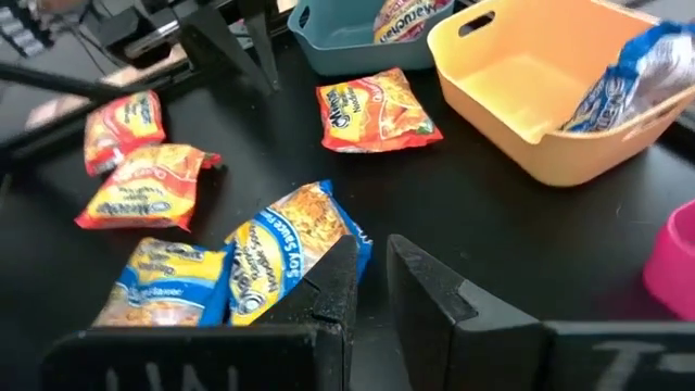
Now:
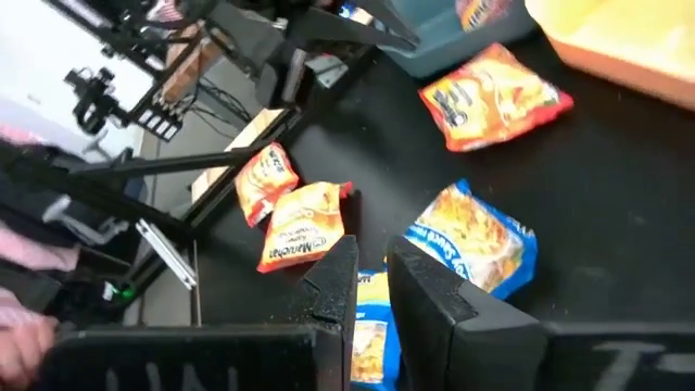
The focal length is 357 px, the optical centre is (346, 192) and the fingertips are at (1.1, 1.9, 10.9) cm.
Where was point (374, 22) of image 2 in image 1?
out of view
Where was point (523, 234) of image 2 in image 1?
[363, 241]
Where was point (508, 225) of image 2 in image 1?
[352, 230]
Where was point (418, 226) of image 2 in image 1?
[269, 212]
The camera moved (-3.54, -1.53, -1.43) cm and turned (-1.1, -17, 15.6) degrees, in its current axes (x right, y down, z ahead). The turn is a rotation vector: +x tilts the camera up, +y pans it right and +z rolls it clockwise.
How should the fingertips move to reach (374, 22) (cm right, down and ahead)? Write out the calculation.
Match in image 1: out of view, so can't triangulate
Depth ~ 25.6 cm
Right of the camera = (x - centre x) * depth / focal length = (374 - 346) * 25.6 / 357 = 2.0 cm
Down from the camera = (y - centre y) * depth / focal length = (22 - 192) * 25.6 / 357 = -12.2 cm
Offset = (right, down, depth) - fingertips = (2.0, -12.2, 25.6) - (1.1, 1.9, 10.9) = (0.9, -14.1, 14.7) cm
Between the fingers? no
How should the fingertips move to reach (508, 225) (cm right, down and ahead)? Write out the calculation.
Match in image 1: (352, 230)
Lens distortion: small
Corrected for the turn = (352, 230) rotated by (1.1, 17, -15.6) degrees = (470, 207)
Shift in x = 470 - 508 = -38 px
Pixels from centre = 470 - 346 = 124 px
Depth = (focal length * move right - pixels from centre * move ahead) / shift = (357 * (-3.54) - 124 * (-1.43)) / (-38) = (-1263.78 - (-177.32)) / (-38) = -1086.46 / (-38) = 28.6 cm
Right of the camera = (x - centre x) * depth / focal length = (508 - 346) * 28.6 / 357 = 13.0 cm
Down from the camera = (y - centre y) * depth / focal length = (225 - 192) * 28.6 / 357 = 2.6 cm
Offset = (right, down, depth) - fingertips = (13.0, 2.6, 28.6) - (1.1, 1.9, 10.9) = (11.9, 0.7, 17.7) cm
Between the fingers? no
